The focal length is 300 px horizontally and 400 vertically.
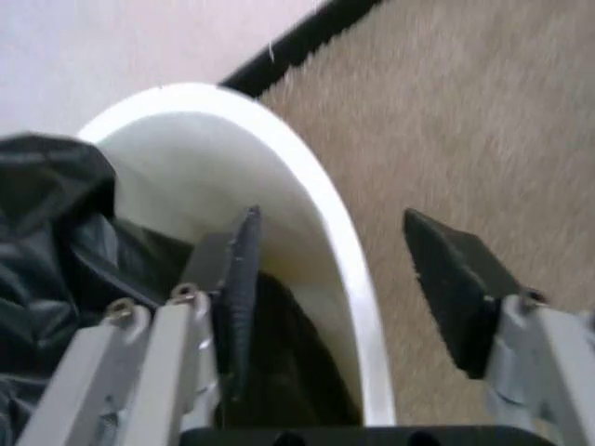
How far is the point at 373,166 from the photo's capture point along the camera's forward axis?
43.0 cm

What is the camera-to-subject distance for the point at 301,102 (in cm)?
49.0

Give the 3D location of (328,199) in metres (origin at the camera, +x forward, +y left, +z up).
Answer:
(0.159, -0.018, 0.010)

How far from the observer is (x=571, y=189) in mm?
341

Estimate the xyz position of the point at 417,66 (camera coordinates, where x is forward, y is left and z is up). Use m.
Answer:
(0.445, -0.182, 0.175)

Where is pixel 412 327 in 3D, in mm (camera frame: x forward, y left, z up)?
(360, -141, -93)

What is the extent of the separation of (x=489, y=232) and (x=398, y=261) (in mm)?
107

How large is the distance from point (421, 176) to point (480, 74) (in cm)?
13.5

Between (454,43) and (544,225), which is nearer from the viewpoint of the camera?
(544,225)

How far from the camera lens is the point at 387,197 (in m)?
0.412

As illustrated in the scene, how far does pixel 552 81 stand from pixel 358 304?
0.412 m

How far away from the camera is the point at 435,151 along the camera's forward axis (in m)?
0.405

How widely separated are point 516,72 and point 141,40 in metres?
0.487

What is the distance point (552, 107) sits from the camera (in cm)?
36.9

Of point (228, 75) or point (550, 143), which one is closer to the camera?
point (550, 143)

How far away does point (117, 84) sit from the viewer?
0.408 m

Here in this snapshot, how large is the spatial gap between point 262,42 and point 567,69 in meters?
0.398

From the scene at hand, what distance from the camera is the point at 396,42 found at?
0.466m

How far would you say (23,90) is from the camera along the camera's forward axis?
0.370 m

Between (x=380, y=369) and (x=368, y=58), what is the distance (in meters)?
0.427

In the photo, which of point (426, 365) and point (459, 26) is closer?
point (426, 365)
